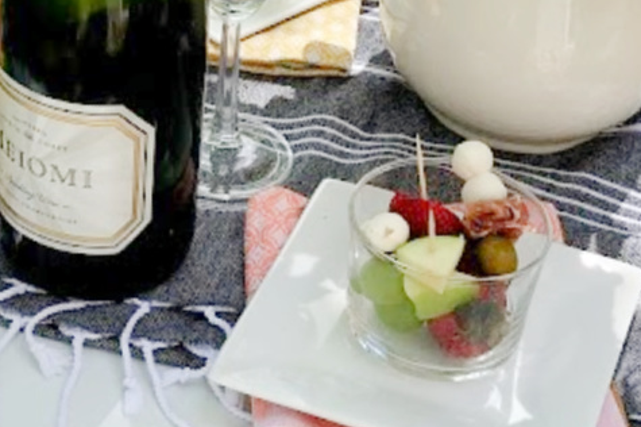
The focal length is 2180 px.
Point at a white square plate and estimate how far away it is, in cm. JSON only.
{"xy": [424, 408], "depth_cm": 86.1}
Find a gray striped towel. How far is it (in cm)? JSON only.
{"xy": [611, 196], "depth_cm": 99.7}
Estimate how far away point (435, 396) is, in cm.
86.7
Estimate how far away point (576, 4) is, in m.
0.947
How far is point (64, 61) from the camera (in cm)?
91.2
